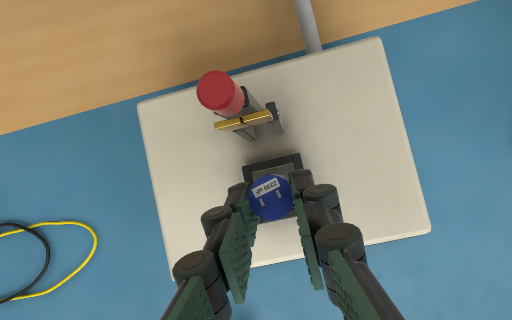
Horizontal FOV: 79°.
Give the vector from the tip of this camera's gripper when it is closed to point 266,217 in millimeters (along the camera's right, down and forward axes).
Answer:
(-3, 4, 3)

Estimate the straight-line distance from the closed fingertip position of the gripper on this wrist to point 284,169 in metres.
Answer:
0.072

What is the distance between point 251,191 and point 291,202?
0.023 meters

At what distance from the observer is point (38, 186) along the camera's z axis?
1.272 feet

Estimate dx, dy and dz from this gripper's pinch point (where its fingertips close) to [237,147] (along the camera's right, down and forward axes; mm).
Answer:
(-23, -37, 74)

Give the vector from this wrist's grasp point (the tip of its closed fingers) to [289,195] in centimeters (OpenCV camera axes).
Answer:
(0.9, -0.8, 0.2)

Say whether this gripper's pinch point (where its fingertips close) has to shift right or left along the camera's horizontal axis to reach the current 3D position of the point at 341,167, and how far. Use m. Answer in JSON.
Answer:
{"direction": "right", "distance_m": 0.054}

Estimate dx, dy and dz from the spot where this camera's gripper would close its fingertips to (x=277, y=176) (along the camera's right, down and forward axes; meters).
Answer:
(0.003, -0.018, 0.003)

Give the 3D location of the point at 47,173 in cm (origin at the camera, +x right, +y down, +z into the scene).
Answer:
(-25.7, 1.7, 38.7)

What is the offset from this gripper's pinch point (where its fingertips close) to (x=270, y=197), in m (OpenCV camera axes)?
(-0.001, -0.007, 0.003)

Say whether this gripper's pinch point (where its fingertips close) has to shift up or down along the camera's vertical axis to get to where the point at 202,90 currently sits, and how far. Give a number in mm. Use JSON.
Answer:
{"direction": "up", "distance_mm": 48}

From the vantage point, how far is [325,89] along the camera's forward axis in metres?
0.234

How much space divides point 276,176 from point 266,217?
0.023 m

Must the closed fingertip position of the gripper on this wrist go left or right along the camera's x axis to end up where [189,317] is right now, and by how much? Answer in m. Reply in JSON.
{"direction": "left", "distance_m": 0.029}

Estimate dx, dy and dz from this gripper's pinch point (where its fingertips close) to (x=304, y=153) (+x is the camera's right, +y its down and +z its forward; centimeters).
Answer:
(2.7, -3.2, 6.6)

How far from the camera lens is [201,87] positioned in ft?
0.307

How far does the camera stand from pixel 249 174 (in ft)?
0.732

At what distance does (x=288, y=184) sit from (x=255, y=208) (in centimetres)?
2.2

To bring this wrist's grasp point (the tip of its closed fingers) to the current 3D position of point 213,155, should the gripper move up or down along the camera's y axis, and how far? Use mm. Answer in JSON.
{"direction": "up", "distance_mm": 31}

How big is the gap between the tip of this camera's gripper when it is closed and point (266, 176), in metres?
0.019
